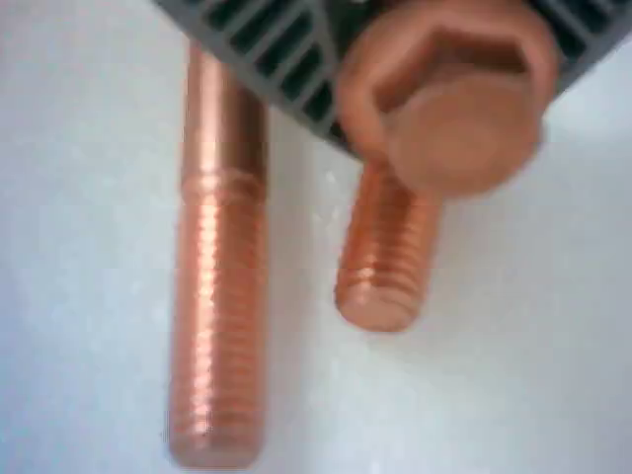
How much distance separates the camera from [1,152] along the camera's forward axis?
116mm

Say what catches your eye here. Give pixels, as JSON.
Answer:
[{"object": "copper bolt", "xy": [438, 118]}]
